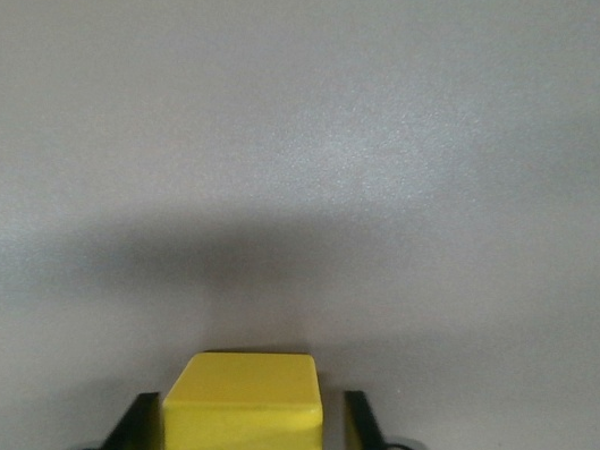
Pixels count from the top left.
Q: How far away from the fingertips is the yellow block at x=242, y=431 in centimetres? Tell me briefly.
A: Something like 3.2 centimetres.
